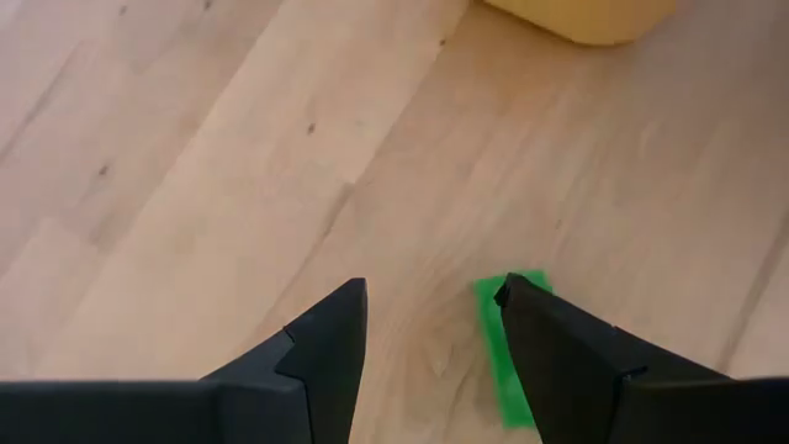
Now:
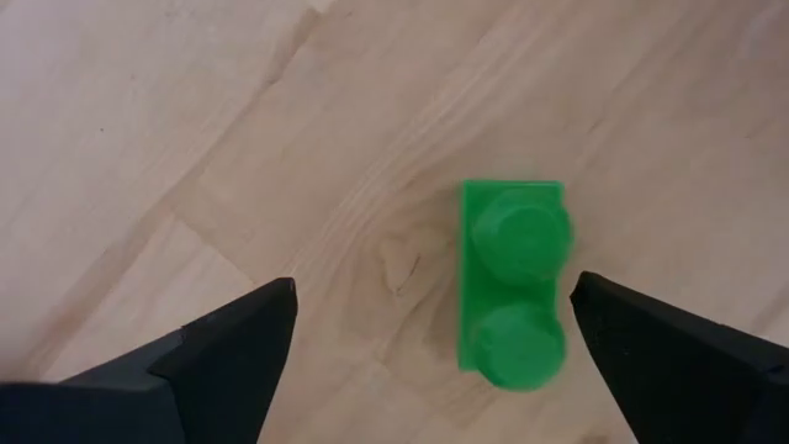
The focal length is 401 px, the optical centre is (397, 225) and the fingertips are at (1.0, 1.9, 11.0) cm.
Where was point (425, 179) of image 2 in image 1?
[447, 284]
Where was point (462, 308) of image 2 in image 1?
[497, 376]
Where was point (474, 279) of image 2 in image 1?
[499, 349]
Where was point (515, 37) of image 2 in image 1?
[489, 175]
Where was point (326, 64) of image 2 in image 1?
[362, 217]
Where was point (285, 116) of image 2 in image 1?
[338, 256]
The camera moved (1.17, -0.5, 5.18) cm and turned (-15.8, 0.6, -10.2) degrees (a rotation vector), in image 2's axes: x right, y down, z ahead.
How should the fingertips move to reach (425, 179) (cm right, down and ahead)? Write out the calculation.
Match in image 1: (447, 284)
Lens distortion: small
Without the rotation = (447, 284) rotated by (15.8, -0.6, 10.2) degrees = (441, 181)
Shift in x = 441 - 425 = 16 px
Pixels from centre = 441 - 397 = 44 px
Depth = (focal length × move right - pixels from centre × move ahead) / shift = (401 × 1.17 - 44 × 5.18) / 16 = (469.17 - 227.92) / 16 = 241.25 / 16 = 15.1 cm
Right of the camera = (x - centre x) × depth / focal length = (425 - 397) × 15.1 / 401 = 1.1 cm
Down from the camera = (y - centre y) × depth / focal length = (179 - 225) × 15.1 / 401 = -1.7 cm
Offset = (right, down, depth) - fingertips = (1.1, -1.7, 15.1) - (1.0, 1.9, 11.0) = (0.1, -3.6, 4.1) cm
Between the fingers? no
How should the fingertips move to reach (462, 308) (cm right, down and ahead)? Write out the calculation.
Match in image 1: (497, 376)
Lens distortion: small
Without the rotation = (497, 376) rotated by (15.8, -0.6, 10.2) degrees = (469, 273)
Shift in y = 273 - 308 = -35 px
Pixels from centre = 273 - 225 = 48 px
Depth = (focal length × move down - pixels from centre × move ahead) / shift = (401 × (-0.5) - 48 × 5.18) / (-35) = (-200.5 - 248.64) / (-35) = -449.14 / (-35) = 12.8 cm
Right of the camera = (x - centre x) × depth / focal length = (462 - 397) × 12.8 / 401 = 2.1 cm
Down from the camera = (y - centre y) × depth / focal length = (308 - 225) × 12.8 / 401 = 2.6 cm
Offset = (right, down, depth) - fingertips = (2.1, 2.6, 12.8) - (1.0, 1.9, 11.0) = (1.1, 0.7, 1.8) cm
Between the fingers? maybe
